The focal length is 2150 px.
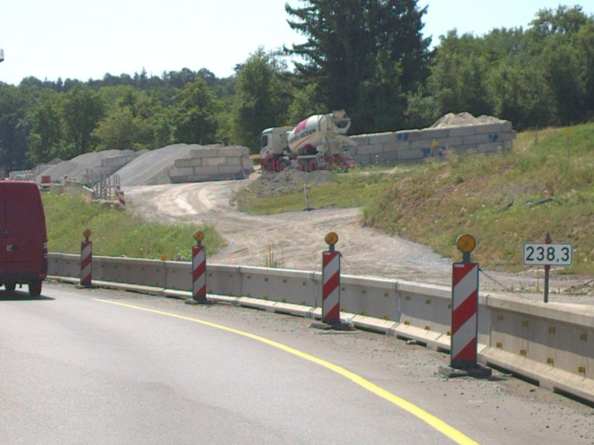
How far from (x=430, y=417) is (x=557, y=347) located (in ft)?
14.6

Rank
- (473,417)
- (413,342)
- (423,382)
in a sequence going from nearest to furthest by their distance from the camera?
(473,417) → (423,382) → (413,342)

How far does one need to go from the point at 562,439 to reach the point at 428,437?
38.2 inches

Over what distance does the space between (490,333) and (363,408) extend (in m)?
4.74

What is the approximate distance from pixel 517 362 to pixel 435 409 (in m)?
5.41

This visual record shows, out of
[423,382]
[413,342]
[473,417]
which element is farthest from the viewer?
[413,342]

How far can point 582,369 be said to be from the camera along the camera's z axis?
20.2 meters

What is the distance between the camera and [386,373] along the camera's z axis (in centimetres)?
2252

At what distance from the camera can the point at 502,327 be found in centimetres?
2475

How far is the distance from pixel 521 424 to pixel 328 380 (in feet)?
16.4

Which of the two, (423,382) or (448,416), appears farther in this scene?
(423,382)

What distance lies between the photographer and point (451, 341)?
27.2 metres

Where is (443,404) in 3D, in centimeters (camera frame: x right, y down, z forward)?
(127, 156, 1857)

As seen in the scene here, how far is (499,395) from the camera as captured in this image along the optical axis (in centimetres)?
1958

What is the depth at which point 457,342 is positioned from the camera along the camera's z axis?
27.1 metres

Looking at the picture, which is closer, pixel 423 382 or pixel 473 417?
pixel 473 417

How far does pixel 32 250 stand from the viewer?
47.3 metres

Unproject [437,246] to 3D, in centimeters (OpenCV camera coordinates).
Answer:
(509, 86, 7833)

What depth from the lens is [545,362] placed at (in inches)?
870

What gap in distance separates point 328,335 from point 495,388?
945cm

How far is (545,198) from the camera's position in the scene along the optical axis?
7911 cm

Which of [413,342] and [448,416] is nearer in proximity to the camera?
[448,416]

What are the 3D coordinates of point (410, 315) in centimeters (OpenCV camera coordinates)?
(164, 134, 3096)
